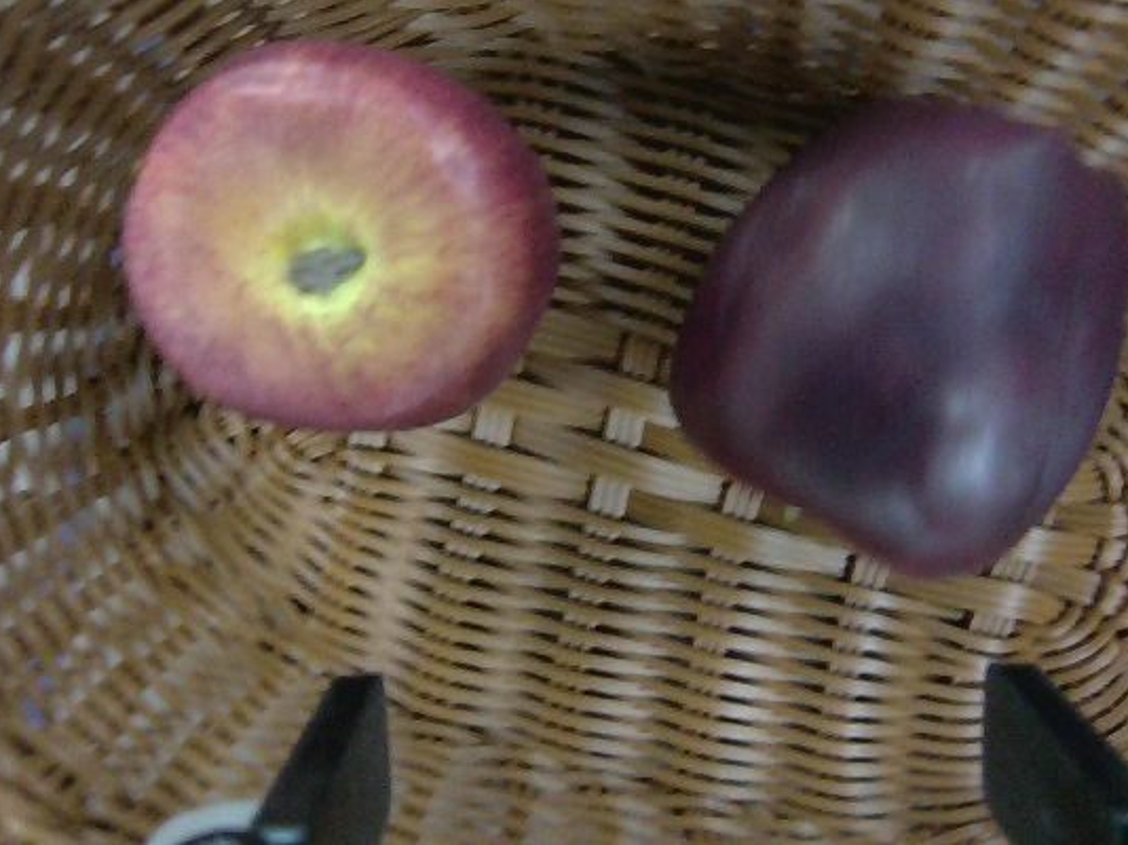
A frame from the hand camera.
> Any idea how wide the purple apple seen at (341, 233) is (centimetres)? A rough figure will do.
roughly 7 centimetres
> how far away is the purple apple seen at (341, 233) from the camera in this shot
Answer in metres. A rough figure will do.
About 0.16 metres from the camera.
